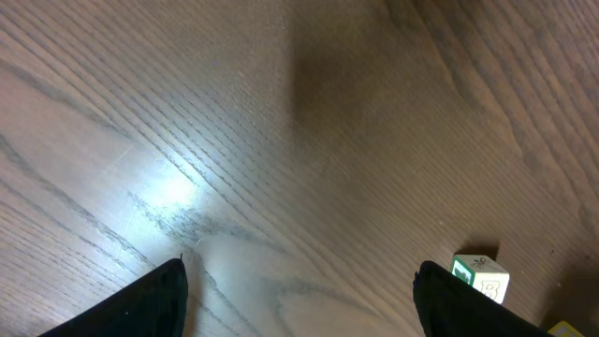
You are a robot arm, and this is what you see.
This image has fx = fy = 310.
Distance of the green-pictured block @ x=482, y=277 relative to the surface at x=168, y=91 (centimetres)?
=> 27.2 centimetres.
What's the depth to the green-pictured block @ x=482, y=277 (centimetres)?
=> 23.6 centimetres.
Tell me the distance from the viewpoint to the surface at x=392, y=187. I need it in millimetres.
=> 242 millimetres.
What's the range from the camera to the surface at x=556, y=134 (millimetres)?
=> 247 millimetres.
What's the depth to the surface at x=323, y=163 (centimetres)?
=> 23.2 centimetres.
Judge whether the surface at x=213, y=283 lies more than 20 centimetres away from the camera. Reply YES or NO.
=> YES.
